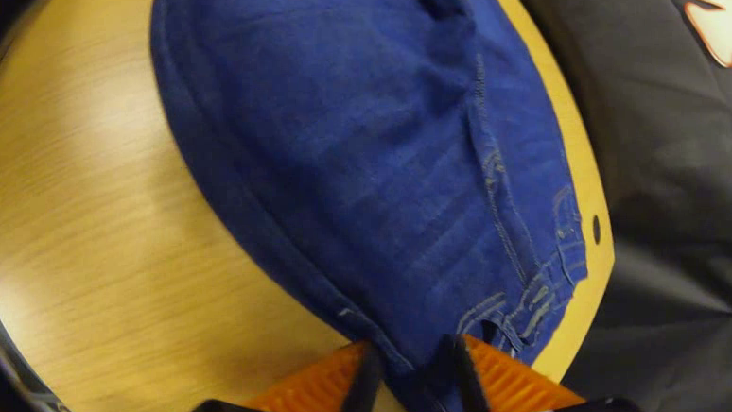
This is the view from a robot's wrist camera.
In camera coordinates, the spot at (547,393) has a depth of 2.7 inches.
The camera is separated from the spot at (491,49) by 9.8 inches.
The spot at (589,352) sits 22.3 inches from the camera.
